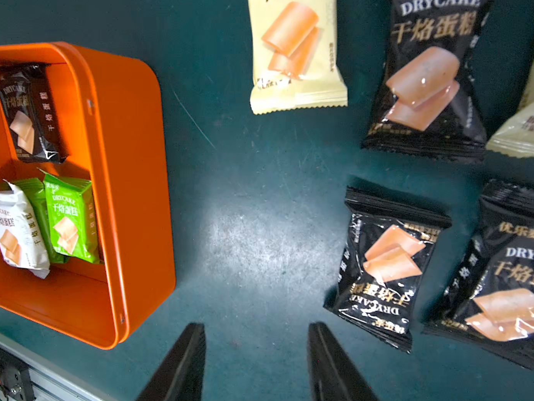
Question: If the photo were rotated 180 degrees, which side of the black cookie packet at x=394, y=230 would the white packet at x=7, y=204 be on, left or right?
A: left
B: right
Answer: B

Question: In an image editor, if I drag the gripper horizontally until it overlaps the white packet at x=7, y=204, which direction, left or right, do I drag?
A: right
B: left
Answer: B

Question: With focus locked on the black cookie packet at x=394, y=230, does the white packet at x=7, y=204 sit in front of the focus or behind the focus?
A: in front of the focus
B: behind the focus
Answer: B

